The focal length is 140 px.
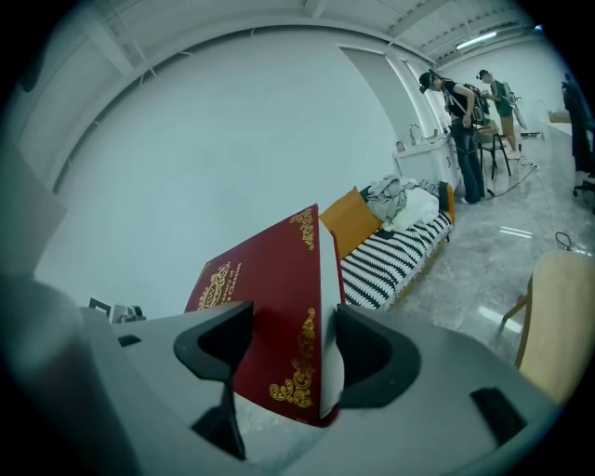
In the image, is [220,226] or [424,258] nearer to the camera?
[424,258]

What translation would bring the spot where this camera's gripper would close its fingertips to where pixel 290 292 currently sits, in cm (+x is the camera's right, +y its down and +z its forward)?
(0.1, -1.6, -1.6)

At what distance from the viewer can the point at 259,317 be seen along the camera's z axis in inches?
3.54

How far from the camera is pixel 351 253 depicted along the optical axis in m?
0.99

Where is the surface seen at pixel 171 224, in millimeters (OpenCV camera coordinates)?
(-921, -88, 813)

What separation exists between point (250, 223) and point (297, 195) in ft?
1.33

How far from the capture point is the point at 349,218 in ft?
3.16

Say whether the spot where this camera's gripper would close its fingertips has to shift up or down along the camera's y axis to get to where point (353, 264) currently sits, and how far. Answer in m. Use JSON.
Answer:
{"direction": "down", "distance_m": 0.129}

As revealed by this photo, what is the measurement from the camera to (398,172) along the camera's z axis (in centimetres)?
130.9

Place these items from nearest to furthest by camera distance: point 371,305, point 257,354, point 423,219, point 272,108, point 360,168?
1. point 257,354
2. point 371,305
3. point 423,219
4. point 272,108
5. point 360,168

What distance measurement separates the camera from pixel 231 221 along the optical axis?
37.30 inches

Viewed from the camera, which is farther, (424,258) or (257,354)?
(424,258)

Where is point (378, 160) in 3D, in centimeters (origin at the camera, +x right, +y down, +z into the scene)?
(80.4, -76.9, 120.6)

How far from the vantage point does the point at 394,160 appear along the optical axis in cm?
126.6

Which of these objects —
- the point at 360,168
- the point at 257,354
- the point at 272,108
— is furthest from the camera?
the point at 360,168

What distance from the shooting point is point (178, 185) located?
0.78 metres

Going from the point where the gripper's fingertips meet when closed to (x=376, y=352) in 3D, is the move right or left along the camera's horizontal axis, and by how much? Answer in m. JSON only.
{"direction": "right", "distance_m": 0.041}

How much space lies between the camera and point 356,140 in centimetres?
110.1

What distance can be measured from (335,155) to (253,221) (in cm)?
86.0

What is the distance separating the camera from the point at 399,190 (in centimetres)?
90.1

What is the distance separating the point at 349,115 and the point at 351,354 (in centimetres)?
160.1

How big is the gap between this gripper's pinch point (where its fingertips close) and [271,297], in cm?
2.0

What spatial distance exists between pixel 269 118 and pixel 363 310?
1.25 meters

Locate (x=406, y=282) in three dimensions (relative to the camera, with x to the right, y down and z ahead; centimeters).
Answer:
(56.2, 23.7, 61.1)

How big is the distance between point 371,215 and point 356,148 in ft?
2.16

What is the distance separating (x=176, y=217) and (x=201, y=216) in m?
0.20

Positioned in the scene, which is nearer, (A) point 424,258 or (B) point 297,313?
(B) point 297,313
